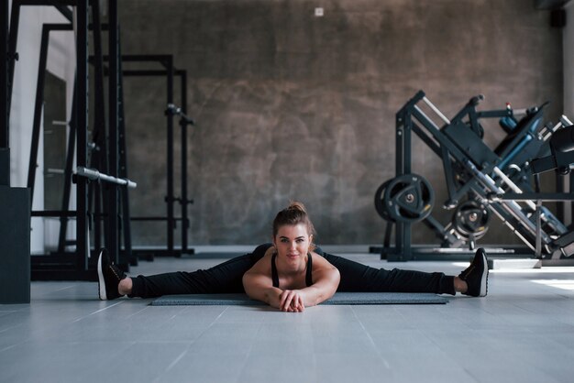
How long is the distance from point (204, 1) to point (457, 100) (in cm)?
396

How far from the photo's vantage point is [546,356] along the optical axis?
2.13 metres

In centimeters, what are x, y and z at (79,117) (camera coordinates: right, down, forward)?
(-138, -49, 496)

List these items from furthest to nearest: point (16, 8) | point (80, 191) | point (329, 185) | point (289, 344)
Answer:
1. point (329, 185)
2. point (16, 8)
3. point (80, 191)
4. point (289, 344)

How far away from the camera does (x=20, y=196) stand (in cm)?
365

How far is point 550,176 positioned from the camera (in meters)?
10.7

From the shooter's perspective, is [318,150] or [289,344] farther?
[318,150]

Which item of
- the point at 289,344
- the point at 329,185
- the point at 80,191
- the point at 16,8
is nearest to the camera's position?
the point at 289,344

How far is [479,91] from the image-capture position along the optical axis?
427 inches

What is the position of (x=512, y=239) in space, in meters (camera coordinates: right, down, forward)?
(3.24, 0.69, 10.75)

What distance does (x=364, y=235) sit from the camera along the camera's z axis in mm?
10797

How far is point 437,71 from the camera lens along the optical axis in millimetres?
10836

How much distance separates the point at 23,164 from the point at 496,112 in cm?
496

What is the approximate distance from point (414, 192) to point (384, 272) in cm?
402

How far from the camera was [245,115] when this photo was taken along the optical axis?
1088 centimetres

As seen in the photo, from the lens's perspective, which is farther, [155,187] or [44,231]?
[155,187]

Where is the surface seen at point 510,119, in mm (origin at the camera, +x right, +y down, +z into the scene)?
(2400, -774, 8031)

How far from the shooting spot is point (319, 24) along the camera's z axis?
10.9 meters

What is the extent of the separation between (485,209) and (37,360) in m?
6.62

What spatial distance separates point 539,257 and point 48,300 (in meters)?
4.45

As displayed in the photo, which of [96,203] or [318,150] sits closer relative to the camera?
[96,203]

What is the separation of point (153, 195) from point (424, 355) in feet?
29.5

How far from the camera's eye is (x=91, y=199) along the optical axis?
6352 millimetres
